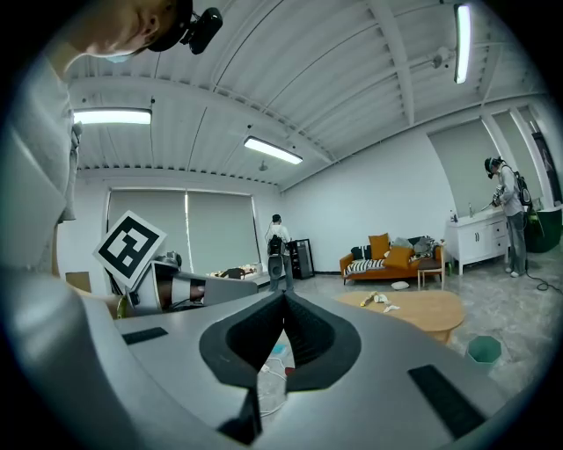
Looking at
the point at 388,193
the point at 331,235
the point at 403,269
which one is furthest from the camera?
the point at 331,235

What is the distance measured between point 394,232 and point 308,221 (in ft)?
6.882

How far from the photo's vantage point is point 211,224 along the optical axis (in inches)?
112.33

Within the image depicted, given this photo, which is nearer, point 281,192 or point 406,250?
point 406,250

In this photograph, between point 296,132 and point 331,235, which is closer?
point 296,132

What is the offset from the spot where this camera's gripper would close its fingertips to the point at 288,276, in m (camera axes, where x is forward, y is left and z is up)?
(2.707, -0.090, -1.047)

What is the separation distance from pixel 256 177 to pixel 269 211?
1050 millimetres

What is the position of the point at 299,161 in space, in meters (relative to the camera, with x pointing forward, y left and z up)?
(2.403, -0.294, 1.271)

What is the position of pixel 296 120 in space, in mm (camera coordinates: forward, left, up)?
(1803, -203, 1718)

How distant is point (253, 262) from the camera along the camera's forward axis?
340.5 centimetres

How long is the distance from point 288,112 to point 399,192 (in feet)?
7.991

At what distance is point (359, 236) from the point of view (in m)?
2.657

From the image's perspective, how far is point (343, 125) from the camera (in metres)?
1.950

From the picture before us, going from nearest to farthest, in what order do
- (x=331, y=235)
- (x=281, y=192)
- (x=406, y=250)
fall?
(x=406, y=250)
(x=331, y=235)
(x=281, y=192)

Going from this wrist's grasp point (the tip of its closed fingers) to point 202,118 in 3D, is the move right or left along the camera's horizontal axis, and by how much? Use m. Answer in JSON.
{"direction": "left", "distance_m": 1.124}

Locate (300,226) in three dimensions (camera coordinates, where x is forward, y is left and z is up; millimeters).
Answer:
(3807, -466, 9)

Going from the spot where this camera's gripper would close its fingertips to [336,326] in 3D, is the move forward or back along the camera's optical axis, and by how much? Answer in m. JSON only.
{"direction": "back", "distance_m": 0.044}

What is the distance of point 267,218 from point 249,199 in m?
0.750

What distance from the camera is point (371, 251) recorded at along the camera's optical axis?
227.4cm

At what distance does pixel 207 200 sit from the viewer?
9.389 ft

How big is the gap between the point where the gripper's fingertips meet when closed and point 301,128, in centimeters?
239.6

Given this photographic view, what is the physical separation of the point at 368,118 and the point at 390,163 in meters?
0.978

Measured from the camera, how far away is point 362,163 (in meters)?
2.493

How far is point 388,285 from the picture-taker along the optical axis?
1768 millimetres

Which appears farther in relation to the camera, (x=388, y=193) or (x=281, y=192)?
(x=281, y=192)

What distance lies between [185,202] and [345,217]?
11.921 ft

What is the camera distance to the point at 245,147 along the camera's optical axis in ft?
7.233
